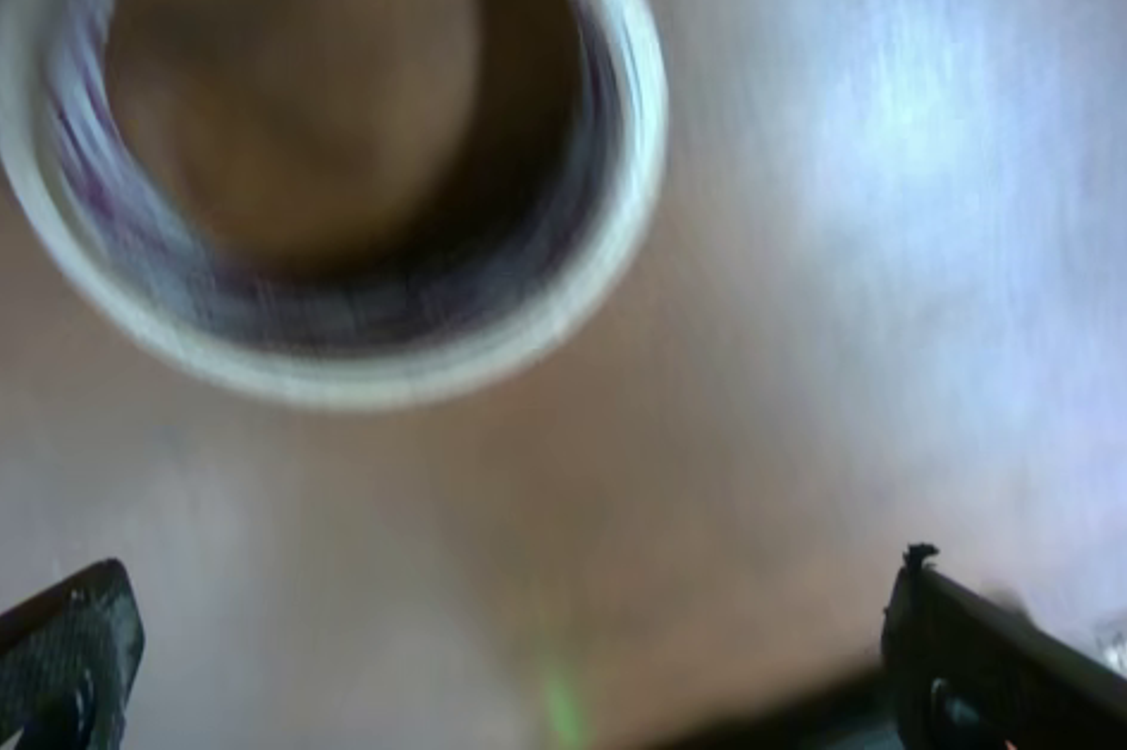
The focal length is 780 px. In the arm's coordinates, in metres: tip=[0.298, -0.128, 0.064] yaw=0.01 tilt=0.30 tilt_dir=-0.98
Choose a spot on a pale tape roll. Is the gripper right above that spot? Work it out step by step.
Pale tape roll: pixel (347, 383)
Going straight down, the gripper lands at: (462, 323)
Error right in the picture: about -0.021 m
Error up in the picture: about -0.007 m
Picture right, in the arm's axes = (cos(yaw), sin(yaw)) = (cos(0.01), sin(0.01)) = (1.000, 0.010)
Picture up, in the arm's axes = (-sin(yaw), cos(yaw)) = (-0.010, 1.000)
Move = error right * picture right + error up * picture up = -0.021 * (1.000, 0.010) + (-0.007) * (-0.010, 1.000) = (-0.021, -0.007) m
New position = tip + move = (0.298, -0.128) + (-0.021, -0.007) = (0.277, -0.135) m
Length of the move = sqrt((-0.021)^2 + (-0.007)^2) = 0.022 m
Lined up (within 0.02 m)? 0.022 >= 0.02, so no
